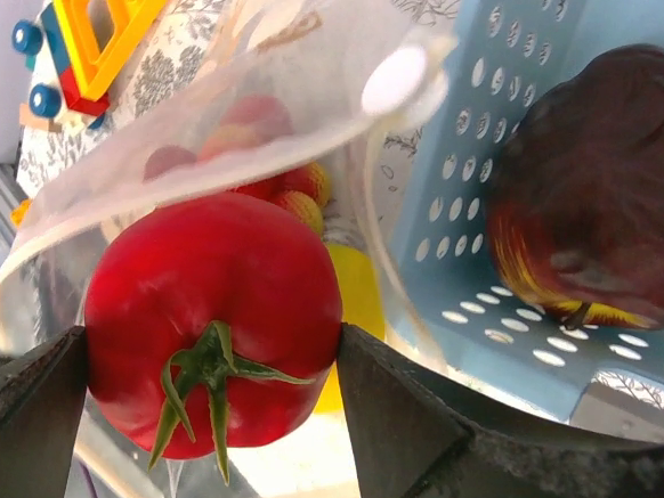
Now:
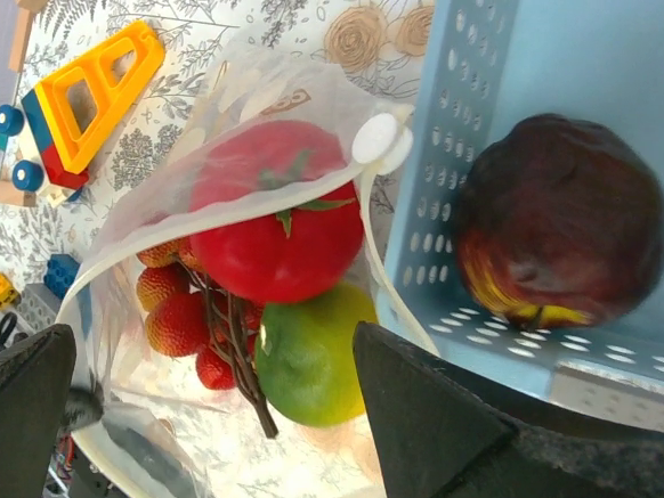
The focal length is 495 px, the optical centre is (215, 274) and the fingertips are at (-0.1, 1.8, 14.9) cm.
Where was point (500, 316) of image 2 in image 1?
[534, 305]
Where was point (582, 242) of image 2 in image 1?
[651, 229]
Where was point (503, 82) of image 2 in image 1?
out of view
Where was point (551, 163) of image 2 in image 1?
[630, 117]
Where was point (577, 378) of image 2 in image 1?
[612, 405]
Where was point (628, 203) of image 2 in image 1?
out of view
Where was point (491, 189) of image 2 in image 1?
[543, 147]
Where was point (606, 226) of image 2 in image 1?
out of view
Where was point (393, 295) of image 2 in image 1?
[395, 279]
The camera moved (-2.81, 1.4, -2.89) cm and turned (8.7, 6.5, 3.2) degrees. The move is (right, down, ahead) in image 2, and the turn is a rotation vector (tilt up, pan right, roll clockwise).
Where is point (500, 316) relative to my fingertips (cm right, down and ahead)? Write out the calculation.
Same point in image 1: (534, 305)
Lens distortion: small
Without the rotation = (534, 305) rotated by (-8.7, -6.5, -3.2) degrees = (468, 362)
Parallax in y = 362 - 316 = 46 px
Pixels from centre = 362 - 274 = 88 px
Depth = (focal length · move down - pixels from centre · move ahead) / parallax = (495 · 1.4 - 88 · (-2.89)) / 46 = (693 - (-254.32)) / 46 = 947.32 / 46 = 20.6 cm
Right of the camera = (x - centre x) · depth / focal length = (500 - 215) · 20.6 / 495 = 11.9 cm
Down from the camera = (y - centre y) · depth / focal length = (316 - 274) · 20.6 / 495 = 1.7 cm
From the fingertips = (right, down, depth) - fingertips = (11.9, 1.7, 20.6) - (-0.1, 1.8, 14.9) = (12.0, -0.1, 5.7) cm
Between the fingers? no
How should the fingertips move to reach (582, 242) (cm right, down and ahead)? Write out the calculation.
Same point in image 1: (651, 229)
Lens distortion: small
Without the rotation = (651, 229) rotated by (-8.7, -6.5, -3.2) degrees = (557, 284)
Parallax in y = 284 - 242 = 42 px
Pixels from centre = 284 - 274 = 10 px
Depth = (focal length · move down - pixels from centre · move ahead) / parallax = (495 · 1.4 - 10 · (-2.89)) / 42 = (693 - (-28.9)) / 42 = 721.9 / 42 = 17.2 cm
Right of the camera = (x - centre x) · depth / focal length = (582 - 215) · 17.2 / 495 = 12.8 cm
Down from the camera = (y - centre y) · depth / focal length = (242 - 274) · 17.2 / 495 = -1.1 cm
From the fingertips = (right, down, depth) - fingertips = (12.8, -1.1, 17.2) - (-0.1, 1.8, 14.9) = (12.9, -2.9, 2.3) cm
Between the fingers? no
